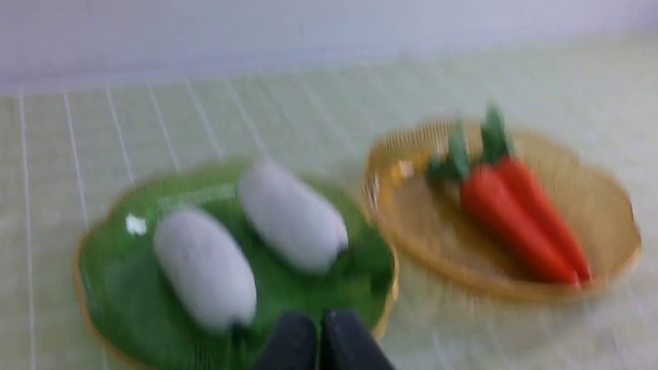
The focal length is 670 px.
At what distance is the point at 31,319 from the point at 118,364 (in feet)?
0.279

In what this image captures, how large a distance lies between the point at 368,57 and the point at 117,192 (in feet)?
1.445

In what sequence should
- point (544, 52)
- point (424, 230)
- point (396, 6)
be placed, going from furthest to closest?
1. point (544, 52)
2. point (396, 6)
3. point (424, 230)

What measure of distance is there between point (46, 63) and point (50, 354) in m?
0.427

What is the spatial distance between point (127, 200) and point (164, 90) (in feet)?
0.918

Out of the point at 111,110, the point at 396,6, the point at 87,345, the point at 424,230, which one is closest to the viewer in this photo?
the point at 87,345

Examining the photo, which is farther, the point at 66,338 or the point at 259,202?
the point at 259,202

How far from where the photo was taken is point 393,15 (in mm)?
920

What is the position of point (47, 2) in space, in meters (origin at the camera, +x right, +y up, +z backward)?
(-0.316, 0.205, -0.746)

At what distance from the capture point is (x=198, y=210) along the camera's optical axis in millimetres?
593

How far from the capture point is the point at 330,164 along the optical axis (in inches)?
28.17

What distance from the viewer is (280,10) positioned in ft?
2.807

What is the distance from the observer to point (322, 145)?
74.5cm

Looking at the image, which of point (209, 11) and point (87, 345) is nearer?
point (87, 345)

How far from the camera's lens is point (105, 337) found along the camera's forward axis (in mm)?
450

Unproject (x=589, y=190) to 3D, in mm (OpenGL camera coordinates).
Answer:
(255, -6, -668)

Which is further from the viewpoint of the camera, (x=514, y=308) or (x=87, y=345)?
(x=514, y=308)

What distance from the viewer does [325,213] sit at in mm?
557

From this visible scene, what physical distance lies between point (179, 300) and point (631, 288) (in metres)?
0.389

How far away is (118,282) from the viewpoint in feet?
1.718

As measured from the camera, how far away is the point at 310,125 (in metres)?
0.779

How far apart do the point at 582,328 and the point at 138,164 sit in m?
0.444

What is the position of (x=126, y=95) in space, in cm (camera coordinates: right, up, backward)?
(-24.4, 10.8, -79.7)
